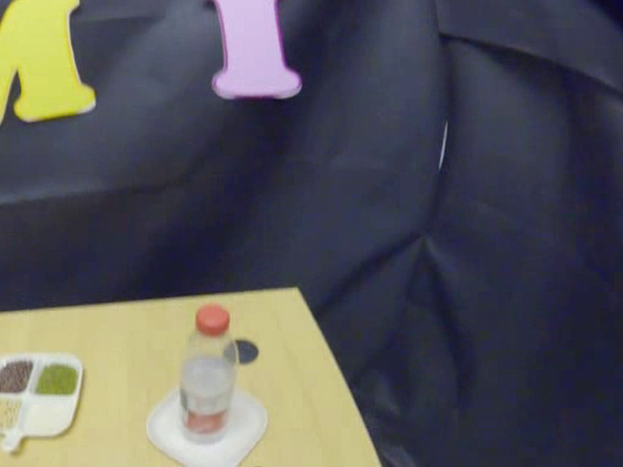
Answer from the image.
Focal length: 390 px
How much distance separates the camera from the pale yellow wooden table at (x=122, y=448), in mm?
365 mm.
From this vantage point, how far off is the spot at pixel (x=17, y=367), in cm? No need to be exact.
42 cm.
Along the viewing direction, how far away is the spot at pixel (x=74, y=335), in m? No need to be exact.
0.53 m.
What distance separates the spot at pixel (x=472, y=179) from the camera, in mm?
777 mm.
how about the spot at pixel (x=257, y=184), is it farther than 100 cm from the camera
No.
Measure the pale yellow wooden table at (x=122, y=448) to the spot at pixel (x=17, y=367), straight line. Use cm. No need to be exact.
23 cm.
